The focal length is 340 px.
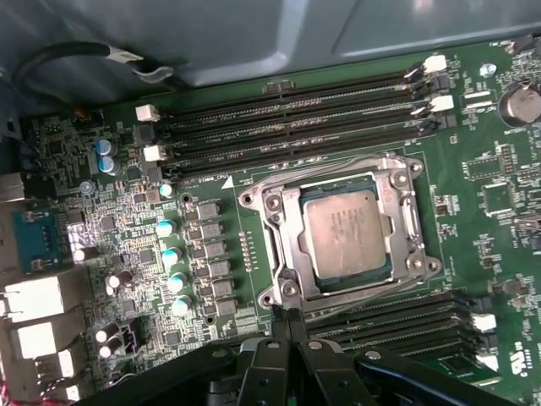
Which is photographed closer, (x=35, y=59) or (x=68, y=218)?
(x=35, y=59)

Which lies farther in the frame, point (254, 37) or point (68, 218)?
point (68, 218)

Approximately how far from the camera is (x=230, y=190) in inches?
7.18

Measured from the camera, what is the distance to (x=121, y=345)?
0.562ft

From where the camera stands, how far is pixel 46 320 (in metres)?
0.15

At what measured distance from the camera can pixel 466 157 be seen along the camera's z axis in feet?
0.62

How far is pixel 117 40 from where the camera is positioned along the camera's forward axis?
5.17 inches

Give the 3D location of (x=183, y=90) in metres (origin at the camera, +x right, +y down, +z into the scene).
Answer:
(-0.046, -0.065, 0.181)

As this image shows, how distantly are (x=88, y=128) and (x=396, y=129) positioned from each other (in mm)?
168

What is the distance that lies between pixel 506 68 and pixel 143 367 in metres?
0.27

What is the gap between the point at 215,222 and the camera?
0.581 ft

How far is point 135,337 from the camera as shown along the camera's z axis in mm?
171

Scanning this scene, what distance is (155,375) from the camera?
0.09m

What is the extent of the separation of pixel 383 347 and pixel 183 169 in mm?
145

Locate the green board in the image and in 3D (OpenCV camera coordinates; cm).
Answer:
[128, 255], at (-7.6, 2.5, 18.0)

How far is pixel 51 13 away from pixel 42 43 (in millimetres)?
15

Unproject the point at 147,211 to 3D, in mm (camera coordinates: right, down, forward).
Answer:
(-65, 1, 180)

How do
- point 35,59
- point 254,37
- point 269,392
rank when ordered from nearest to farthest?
point 269,392 < point 35,59 < point 254,37

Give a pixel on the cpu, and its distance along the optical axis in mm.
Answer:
(347, 233), 178 mm
